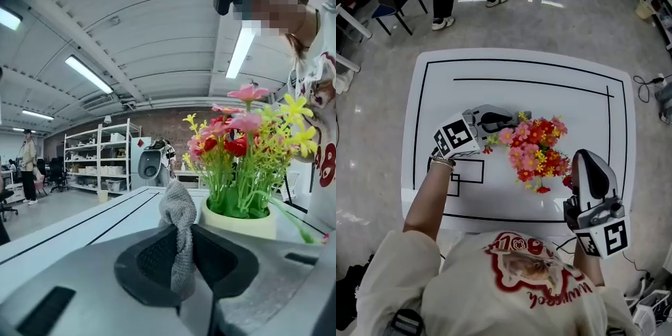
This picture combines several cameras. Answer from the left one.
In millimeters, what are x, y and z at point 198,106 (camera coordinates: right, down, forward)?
(836, -1784, 2838)

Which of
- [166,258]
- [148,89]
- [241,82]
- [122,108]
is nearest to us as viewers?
[166,258]

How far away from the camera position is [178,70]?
6.323 ft

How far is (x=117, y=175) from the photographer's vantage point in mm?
2754

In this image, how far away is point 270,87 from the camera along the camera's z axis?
1.65m

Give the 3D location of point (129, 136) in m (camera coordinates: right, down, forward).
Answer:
(-1.045, -0.839, 2.880)

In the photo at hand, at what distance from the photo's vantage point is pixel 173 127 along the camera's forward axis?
3.04 metres

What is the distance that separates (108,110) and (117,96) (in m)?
0.67

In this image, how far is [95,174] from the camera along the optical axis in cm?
294.2

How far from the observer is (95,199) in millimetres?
2634

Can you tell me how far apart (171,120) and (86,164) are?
3.19 metres

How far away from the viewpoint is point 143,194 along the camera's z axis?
1.523ft

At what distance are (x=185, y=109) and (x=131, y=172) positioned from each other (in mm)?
2294

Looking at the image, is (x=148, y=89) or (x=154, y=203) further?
(x=148, y=89)

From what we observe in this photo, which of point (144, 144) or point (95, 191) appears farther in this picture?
point (95, 191)

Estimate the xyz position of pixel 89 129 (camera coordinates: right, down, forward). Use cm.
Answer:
(-310.1, -151.8, 376.4)

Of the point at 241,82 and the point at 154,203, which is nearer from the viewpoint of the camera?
the point at 154,203

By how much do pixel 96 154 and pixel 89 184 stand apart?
1.00 meters

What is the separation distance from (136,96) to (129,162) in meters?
1.86

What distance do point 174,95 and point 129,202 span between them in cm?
341.1

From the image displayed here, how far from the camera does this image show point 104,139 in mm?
3445

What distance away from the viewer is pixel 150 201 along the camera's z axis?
15.15 inches

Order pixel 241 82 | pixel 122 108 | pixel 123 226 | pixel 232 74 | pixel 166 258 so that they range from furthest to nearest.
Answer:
1. pixel 122 108
2. pixel 241 82
3. pixel 232 74
4. pixel 123 226
5. pixel 166 258
